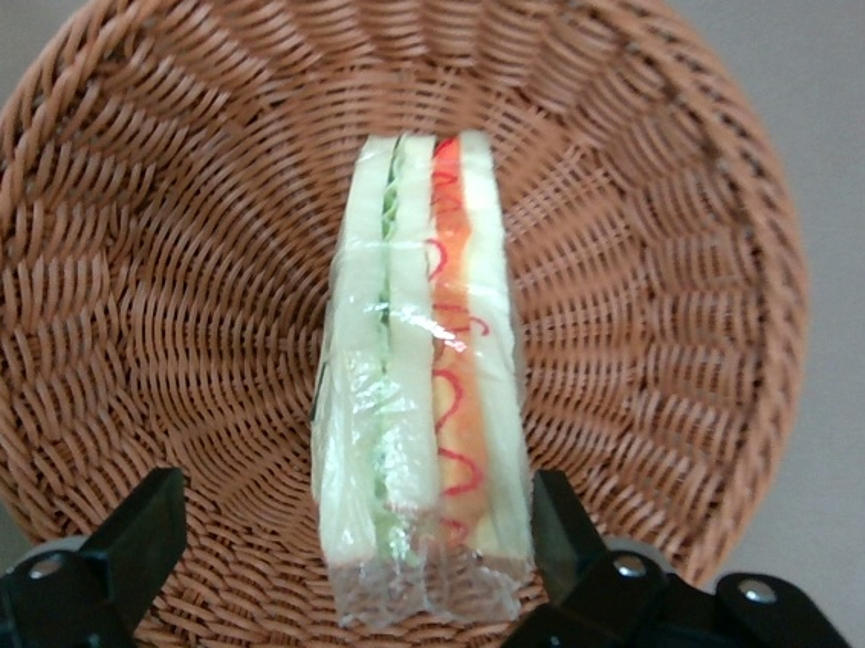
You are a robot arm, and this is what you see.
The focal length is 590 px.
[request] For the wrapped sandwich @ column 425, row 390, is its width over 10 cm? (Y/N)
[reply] N
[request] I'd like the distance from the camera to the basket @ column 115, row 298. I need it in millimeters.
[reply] 243
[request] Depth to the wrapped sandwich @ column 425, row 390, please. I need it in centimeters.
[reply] 15.3
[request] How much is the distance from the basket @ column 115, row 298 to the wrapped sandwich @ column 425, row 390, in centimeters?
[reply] 15.6
